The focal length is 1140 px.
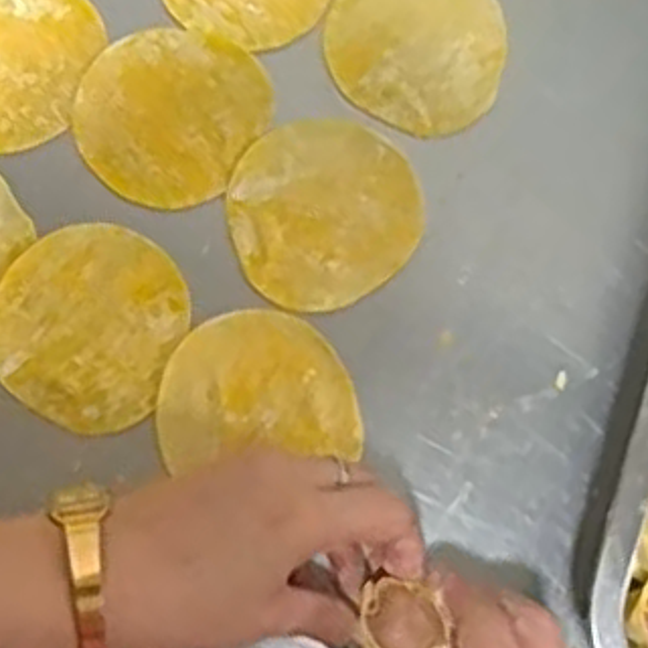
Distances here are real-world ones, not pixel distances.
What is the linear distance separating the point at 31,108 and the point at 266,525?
0.731 feet

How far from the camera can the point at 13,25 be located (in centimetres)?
49.8

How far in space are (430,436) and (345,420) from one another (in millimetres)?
35

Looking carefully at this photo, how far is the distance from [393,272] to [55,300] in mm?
142

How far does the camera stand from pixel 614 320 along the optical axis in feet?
1.611

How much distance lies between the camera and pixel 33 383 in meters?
0.468

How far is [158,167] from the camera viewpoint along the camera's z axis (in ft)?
1.596

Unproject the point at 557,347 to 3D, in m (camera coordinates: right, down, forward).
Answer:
(0.098, 0.009, 0.484)

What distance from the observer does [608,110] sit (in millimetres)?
508

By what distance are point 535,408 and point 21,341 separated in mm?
214

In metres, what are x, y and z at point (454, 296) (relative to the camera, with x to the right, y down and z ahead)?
(0.055, -0.012, 0.485)

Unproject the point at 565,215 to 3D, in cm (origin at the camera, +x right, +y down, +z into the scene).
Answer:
(10.6, -4.8, 49.8)

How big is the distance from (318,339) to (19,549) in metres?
0.155

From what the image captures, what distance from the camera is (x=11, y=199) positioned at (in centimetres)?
48.0

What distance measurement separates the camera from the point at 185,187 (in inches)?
19.13

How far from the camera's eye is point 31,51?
1.626 ft

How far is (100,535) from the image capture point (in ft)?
1.264

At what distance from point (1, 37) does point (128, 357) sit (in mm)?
156
